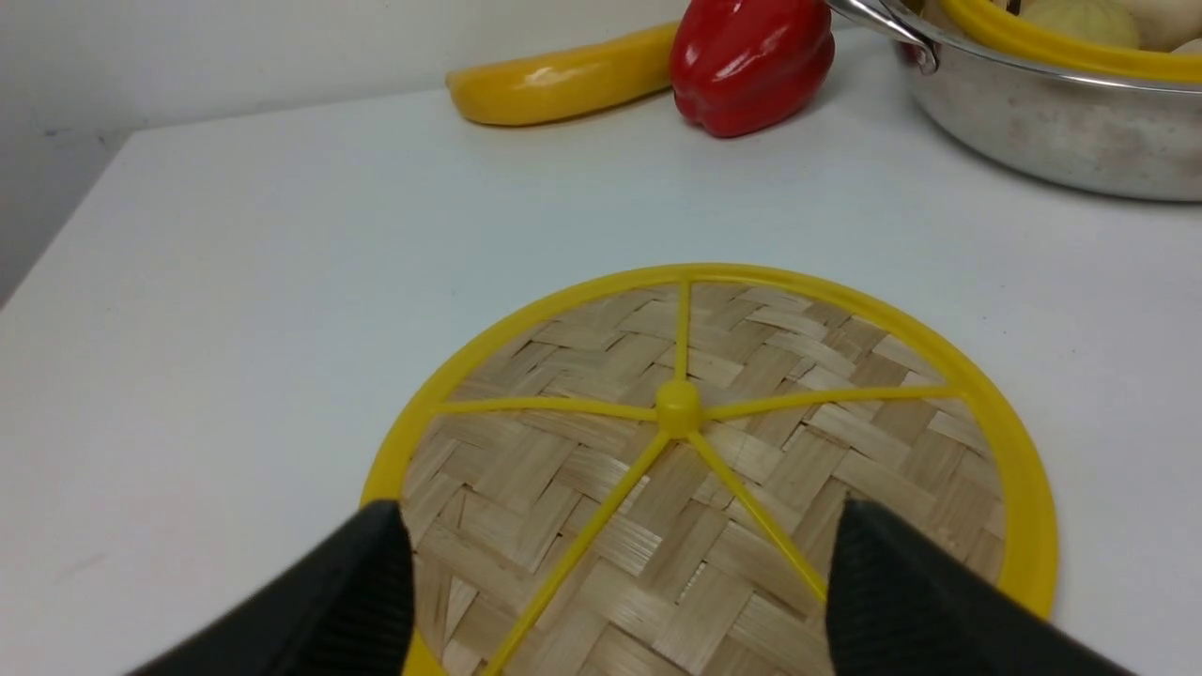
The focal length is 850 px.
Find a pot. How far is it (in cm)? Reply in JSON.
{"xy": [1095, 132], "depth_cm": 33.4}
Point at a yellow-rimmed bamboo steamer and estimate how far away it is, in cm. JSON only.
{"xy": [627, 456], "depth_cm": 26.5}
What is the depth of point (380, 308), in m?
0.36
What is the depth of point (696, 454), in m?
0.26
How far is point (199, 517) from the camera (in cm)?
28.9
